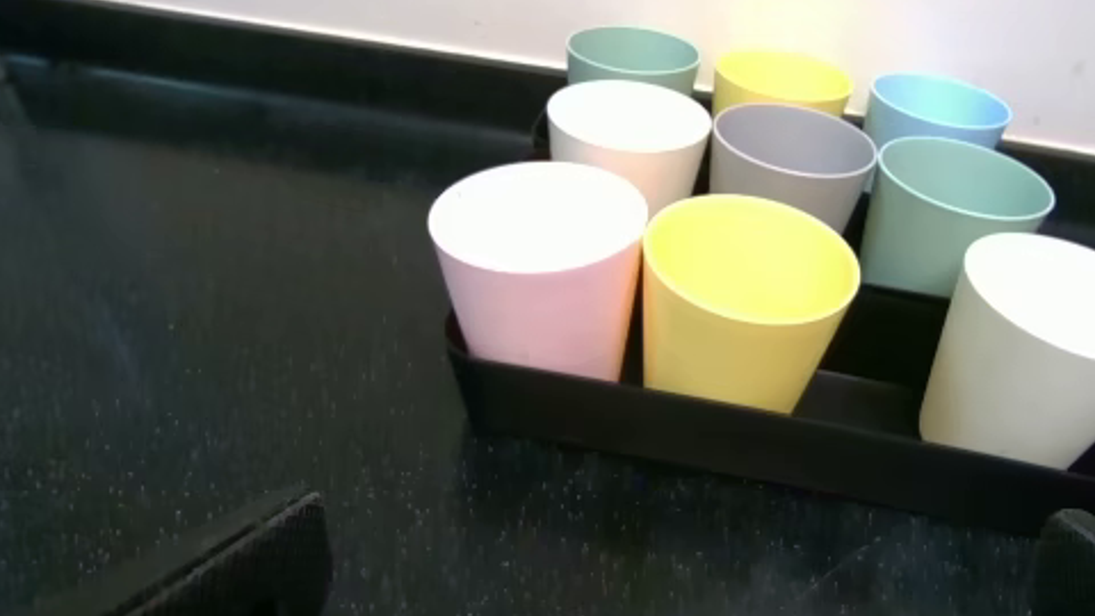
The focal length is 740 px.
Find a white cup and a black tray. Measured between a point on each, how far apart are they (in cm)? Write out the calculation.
White cup: at (1050, 345), depth: about 23.0 cm
Black tray: at (795, 436), depth: about 26.3 cm
Gap in the image plane: about 8.1 cm
Depth gap = 26.3 - 23.0 = 3.3 cm
Straight-line distance = sqrt(gap in the image plane^2 + depth gap^2) = sqrt(8.1^2 + 3.3^2) = 8.7 cm
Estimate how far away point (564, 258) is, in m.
0.296
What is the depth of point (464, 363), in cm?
26.5
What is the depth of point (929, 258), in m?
0.313
